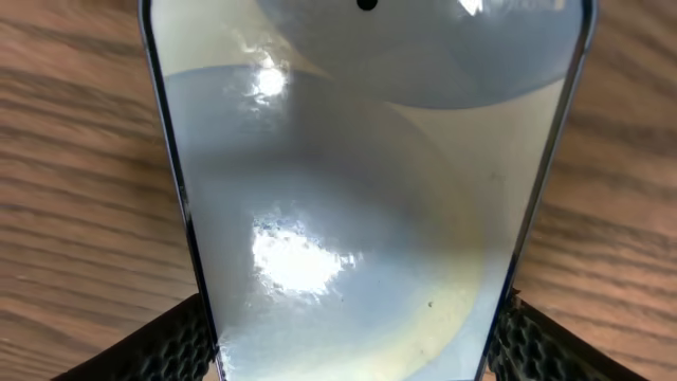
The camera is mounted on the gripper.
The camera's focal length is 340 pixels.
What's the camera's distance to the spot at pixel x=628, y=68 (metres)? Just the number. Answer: 0.070
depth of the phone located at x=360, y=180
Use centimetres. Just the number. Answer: 7.1
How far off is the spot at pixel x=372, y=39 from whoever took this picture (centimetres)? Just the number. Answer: 6.1
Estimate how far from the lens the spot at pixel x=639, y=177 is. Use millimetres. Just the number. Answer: 81
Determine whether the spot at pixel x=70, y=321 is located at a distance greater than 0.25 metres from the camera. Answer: no
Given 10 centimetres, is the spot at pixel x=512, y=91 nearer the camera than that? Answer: yes
